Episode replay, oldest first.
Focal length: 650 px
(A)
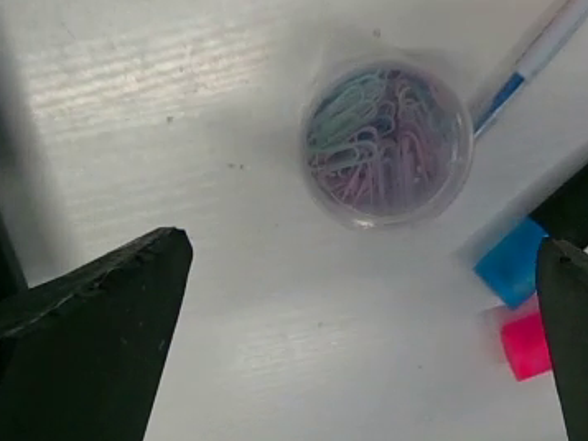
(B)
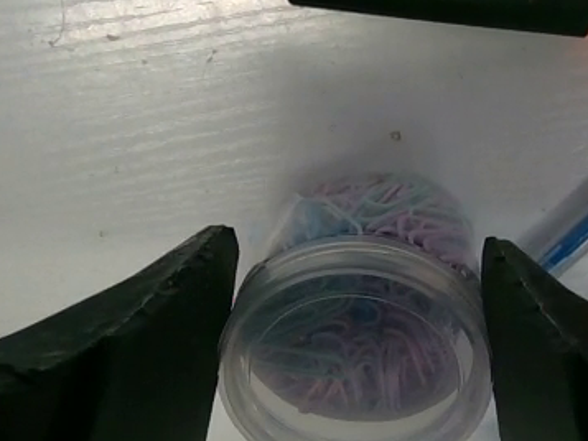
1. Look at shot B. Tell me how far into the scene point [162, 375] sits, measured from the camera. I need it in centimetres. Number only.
10.3
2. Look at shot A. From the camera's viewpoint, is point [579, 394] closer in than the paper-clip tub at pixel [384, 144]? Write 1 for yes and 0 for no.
1
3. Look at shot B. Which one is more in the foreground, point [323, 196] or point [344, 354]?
point [344, 354]
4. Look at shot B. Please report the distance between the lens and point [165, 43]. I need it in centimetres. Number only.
17.2
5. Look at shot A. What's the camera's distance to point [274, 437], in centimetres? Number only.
29.1
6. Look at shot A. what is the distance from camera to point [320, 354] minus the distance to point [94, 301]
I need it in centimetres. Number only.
17.0
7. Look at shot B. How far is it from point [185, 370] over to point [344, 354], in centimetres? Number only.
4.0
